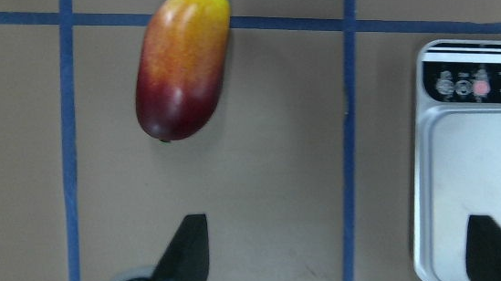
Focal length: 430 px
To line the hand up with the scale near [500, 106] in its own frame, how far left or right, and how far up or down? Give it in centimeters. In the gripper's frame, pointing the fingers straight at the scale near [500, 106] calls for a shift of 15.8 cm right and 2.0 cm down.
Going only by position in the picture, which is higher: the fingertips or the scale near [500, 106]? In the picture, the scale near [500, 106] appears higher than the fingertips.
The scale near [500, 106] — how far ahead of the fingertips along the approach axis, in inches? Estimated 8.3 in.
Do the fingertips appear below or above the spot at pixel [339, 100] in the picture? The fingertips appear below the spot at pixel [339, 100] in the picture.
